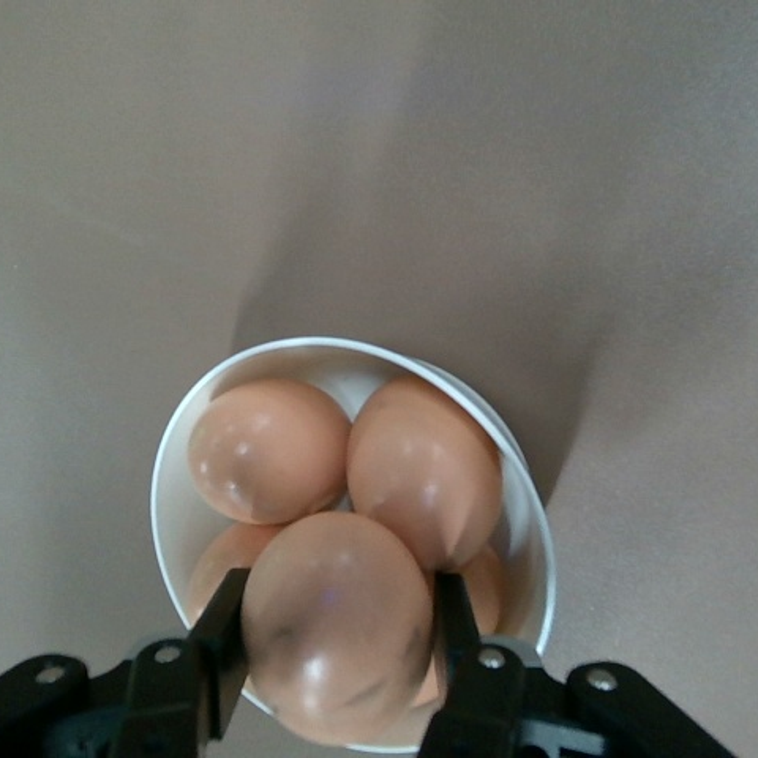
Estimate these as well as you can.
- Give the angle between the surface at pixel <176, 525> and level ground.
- 36 deg
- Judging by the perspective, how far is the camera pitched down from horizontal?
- 67 deg
